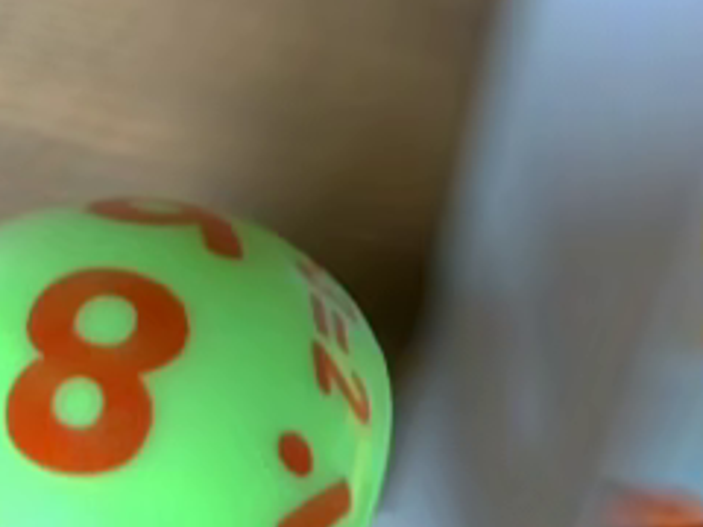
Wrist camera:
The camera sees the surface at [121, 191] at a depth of 0.232 metres.
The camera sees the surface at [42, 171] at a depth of 0.224 metres.
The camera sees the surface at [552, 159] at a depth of 0.234 metres.
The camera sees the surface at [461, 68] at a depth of 0.243 metres.
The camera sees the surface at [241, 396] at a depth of 0.072 metres.
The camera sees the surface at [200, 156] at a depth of 0.234 metres.
